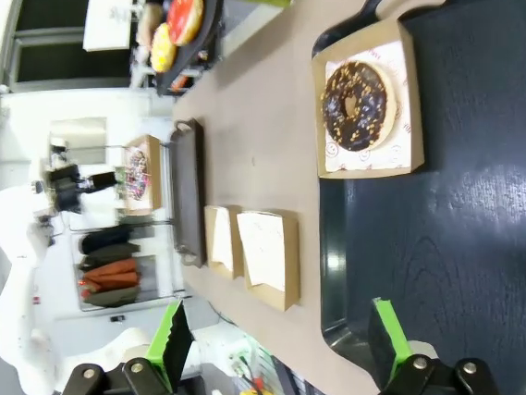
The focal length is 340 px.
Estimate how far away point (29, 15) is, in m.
2.929
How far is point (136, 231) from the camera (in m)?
3.954
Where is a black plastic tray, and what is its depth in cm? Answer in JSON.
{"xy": [458, 239], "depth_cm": 26.3}
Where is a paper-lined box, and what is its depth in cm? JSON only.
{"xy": [268, 234], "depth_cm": 54.6}
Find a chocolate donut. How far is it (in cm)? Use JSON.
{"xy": [357, 100], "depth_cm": 30.3}
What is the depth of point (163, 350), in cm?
10.2
